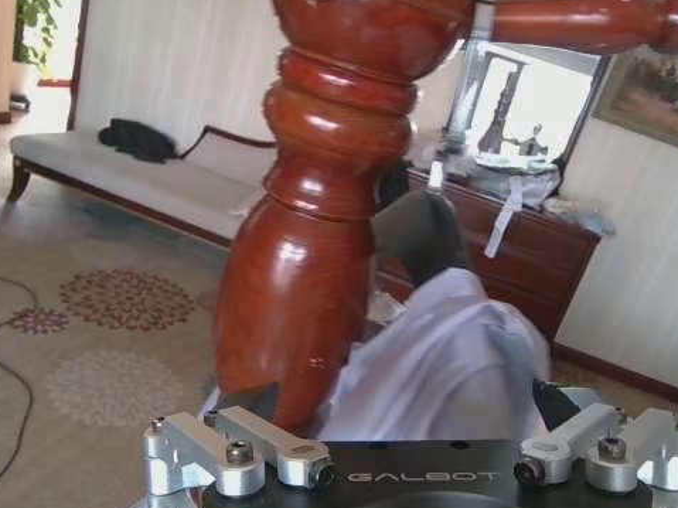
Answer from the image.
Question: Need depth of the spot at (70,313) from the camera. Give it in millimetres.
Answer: 2419

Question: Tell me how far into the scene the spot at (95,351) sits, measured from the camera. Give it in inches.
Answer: 87.2

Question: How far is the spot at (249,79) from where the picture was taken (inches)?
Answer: 136.9

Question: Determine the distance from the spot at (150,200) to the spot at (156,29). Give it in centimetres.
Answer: 124.1

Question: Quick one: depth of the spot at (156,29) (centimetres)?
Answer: 355.6

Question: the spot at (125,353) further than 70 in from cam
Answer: yes

